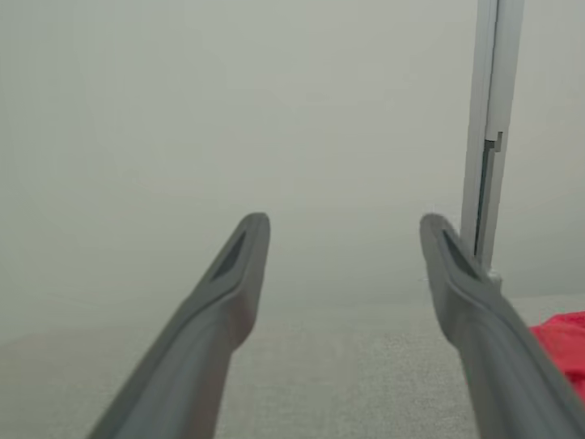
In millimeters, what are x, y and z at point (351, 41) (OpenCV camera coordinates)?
(90, -268, 575)

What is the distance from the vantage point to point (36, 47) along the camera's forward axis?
2.070 feet

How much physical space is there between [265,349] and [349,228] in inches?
13.43

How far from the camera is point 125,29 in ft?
1.99

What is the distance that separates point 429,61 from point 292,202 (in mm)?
317

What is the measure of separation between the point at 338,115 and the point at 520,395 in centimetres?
59.4

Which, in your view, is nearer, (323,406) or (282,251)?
(323,406)

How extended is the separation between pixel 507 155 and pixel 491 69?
0.15 m

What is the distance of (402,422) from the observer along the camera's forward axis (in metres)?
0.28

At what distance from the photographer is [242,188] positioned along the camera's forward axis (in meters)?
0.68

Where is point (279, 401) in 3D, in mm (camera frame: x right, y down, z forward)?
(-8, 141, 318)

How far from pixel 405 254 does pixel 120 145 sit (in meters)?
0.51

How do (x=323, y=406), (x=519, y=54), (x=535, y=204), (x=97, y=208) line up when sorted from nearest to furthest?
(x=323, y=406)
(x=519, y=54)
(x=535, y=204)
(x=97, y=208)

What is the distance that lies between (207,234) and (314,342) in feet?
1.25

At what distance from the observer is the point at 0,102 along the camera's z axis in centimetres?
66.9

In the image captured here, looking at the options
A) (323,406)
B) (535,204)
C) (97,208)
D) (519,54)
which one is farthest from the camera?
(97,208)

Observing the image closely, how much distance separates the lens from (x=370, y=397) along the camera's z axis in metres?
0.31

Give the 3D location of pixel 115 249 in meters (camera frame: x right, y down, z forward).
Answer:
(-0.302, 0.052, 0.746)

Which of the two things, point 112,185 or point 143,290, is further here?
point 143,290

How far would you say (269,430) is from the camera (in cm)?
29.3

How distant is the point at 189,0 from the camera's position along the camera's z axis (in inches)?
22.92

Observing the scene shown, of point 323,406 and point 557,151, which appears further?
point 557,151

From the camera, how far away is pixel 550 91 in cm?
56.5
